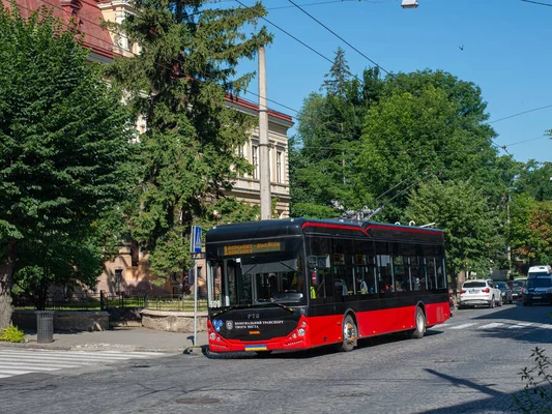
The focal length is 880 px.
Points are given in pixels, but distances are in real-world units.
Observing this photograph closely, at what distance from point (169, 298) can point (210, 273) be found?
43.3 feet

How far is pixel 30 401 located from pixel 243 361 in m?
7.20

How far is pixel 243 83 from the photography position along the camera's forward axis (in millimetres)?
38277

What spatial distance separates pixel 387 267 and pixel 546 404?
13802 millimetres

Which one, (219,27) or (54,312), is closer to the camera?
(54,312)

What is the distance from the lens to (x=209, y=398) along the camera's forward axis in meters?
12.6

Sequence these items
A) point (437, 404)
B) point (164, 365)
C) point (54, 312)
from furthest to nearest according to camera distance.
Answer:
point (54, 312)
point (164, 365)
point (437, 404)

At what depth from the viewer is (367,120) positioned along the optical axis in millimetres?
64832

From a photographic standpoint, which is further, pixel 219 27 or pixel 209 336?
pixel 219 27

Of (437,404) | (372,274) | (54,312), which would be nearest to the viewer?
(437,404)

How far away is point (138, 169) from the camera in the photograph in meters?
26.1

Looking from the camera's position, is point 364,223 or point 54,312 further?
point 54,312

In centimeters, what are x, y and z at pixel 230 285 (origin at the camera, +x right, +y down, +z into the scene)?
(-102, 174, 1968)

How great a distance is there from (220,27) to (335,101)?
39414 millimetres

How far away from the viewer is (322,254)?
20066mm

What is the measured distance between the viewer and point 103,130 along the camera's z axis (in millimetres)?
24673

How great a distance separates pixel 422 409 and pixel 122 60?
2915 centimetres

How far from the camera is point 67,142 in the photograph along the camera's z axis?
2312 centimetres

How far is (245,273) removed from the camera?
64.0 ft

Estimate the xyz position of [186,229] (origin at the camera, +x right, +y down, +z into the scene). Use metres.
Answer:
(-4.00, 1.00, 39.61)

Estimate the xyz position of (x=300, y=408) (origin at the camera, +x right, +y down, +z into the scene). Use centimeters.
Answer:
(32, 261, 1142)

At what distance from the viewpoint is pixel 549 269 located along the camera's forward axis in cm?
7876

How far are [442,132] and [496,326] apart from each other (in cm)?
3015
